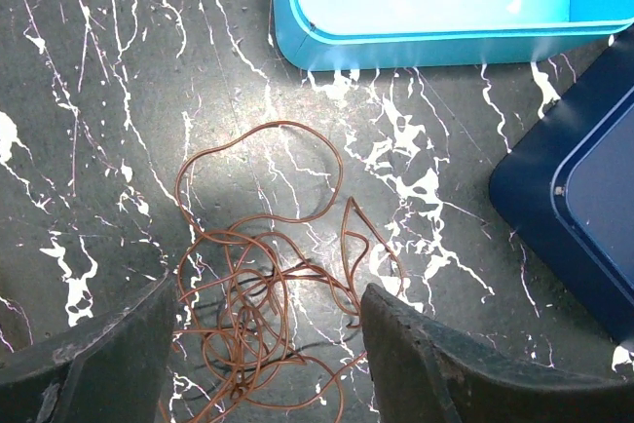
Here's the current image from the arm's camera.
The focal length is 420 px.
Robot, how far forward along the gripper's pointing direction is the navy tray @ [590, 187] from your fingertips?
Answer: about 12.0 cm
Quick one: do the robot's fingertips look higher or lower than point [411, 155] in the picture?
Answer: lower
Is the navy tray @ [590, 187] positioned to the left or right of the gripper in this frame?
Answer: right
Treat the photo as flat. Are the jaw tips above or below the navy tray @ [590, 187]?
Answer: below
